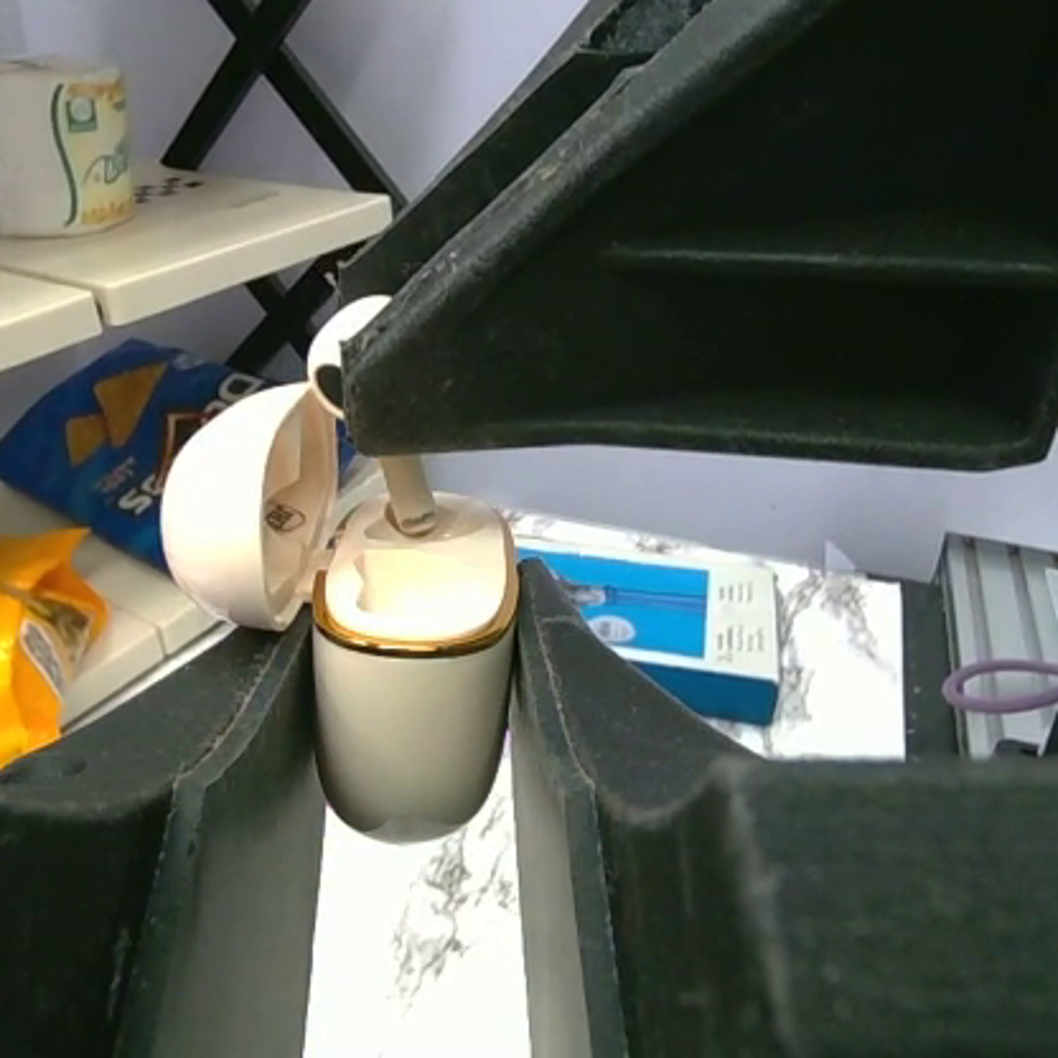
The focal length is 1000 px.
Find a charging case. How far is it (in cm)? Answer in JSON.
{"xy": [410, 611], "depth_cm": 10.4}
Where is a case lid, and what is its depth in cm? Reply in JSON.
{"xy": [245, 512], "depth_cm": 9.9}
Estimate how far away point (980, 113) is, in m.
0.10
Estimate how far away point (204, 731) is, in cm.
8.5
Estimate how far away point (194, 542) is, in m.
0.10
